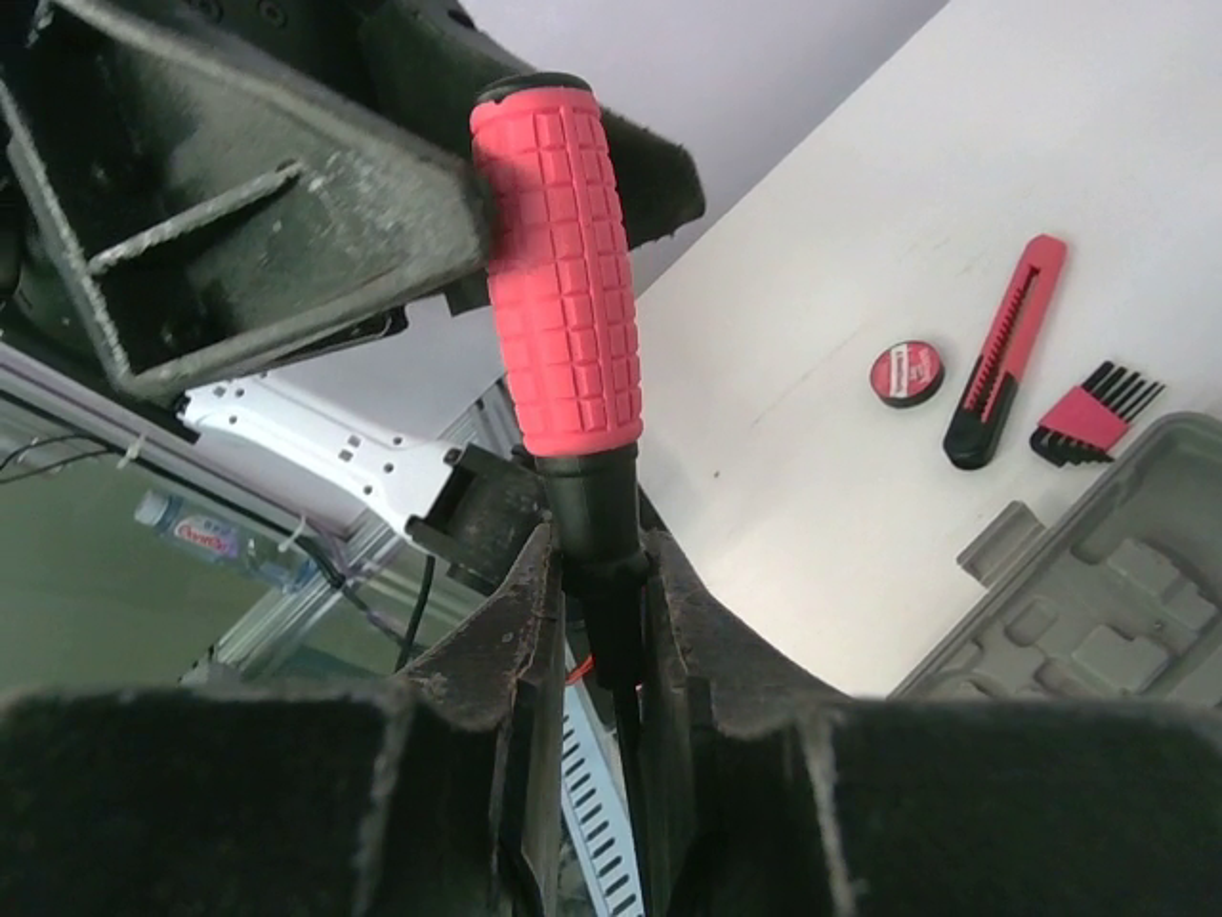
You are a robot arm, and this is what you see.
Check whether the small round red disc measures more than 4 inches from side to side.
1) Yes
2) No
Answer: 2) No
Estimate how far from the lens the red handle is.
1) 2.6 inches
2) 4.2 inches
3) 6.9 inches
Answer: 2) 4.2 inches
The case and the small round red disc: which one is nearer to the camera?
1) the small round red disc
2) the case
Answer: 2) the case
